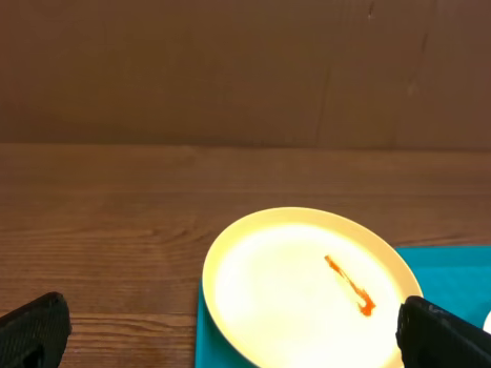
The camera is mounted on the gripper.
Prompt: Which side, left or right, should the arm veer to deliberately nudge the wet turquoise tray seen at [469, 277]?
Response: Right.

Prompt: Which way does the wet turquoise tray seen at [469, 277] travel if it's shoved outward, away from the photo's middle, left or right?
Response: Right.

